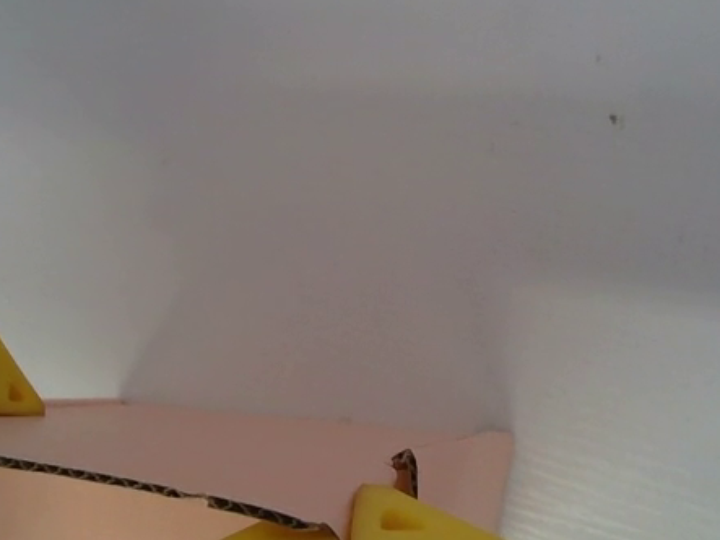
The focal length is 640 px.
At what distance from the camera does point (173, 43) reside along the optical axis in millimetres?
264

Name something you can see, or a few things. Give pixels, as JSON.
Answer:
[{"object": "box panel", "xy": [213, 454]}]

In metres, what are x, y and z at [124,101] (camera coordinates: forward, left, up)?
(0.269, 0.101, 0.072)

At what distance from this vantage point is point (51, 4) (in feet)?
0.954

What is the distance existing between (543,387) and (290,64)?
0.149 meters

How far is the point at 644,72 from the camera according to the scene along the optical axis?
7.86 inches

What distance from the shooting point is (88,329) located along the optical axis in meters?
0.262

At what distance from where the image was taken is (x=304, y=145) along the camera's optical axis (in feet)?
0.776

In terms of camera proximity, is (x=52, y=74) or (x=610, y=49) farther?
(x=52, y=74)

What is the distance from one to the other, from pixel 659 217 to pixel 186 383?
0.572 feet

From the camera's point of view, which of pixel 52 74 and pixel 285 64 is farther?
pixel 52 74

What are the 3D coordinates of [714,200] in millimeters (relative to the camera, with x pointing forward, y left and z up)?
(189, -103, 20)

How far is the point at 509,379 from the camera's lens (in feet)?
0.662

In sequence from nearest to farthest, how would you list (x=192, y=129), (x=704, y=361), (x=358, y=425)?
(x=704, y=361) → (x=358, y=425) → (x=192, y=129)

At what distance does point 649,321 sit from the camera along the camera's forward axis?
19.0 cm

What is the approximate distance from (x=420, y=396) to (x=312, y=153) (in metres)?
0.096

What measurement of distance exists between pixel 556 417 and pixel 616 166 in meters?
0.079

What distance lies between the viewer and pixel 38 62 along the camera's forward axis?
29.0 centimetres
